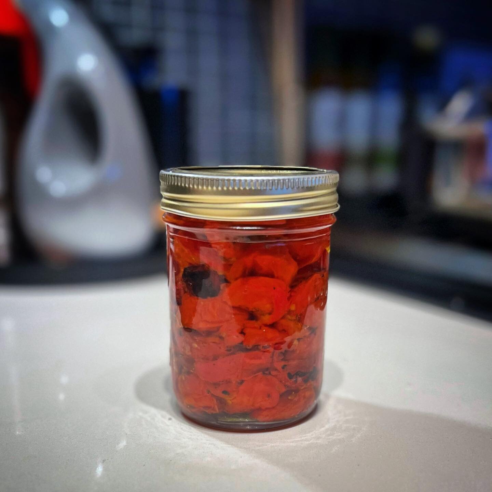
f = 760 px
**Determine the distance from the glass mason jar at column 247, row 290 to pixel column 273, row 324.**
1.9 cm

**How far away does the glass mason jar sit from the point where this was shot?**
30.6 cm

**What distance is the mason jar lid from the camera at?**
29.9 cm

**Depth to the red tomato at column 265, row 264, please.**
30.6 cm

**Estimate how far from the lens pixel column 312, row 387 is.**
33.1 cm

